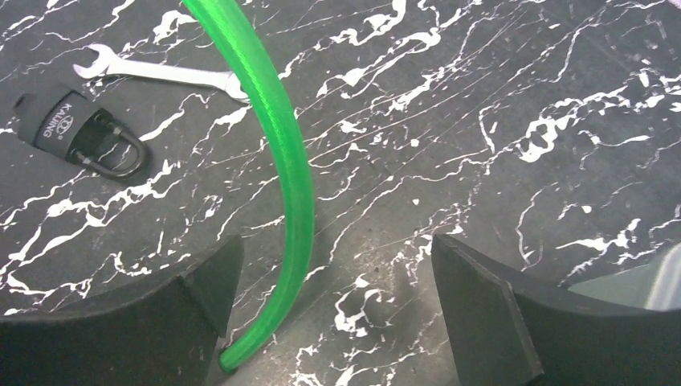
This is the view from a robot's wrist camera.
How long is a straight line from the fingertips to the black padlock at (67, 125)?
26.5 cm.
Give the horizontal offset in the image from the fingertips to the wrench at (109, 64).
Left by 20.8 cm.
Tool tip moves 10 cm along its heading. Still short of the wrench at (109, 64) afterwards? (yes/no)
Yes.
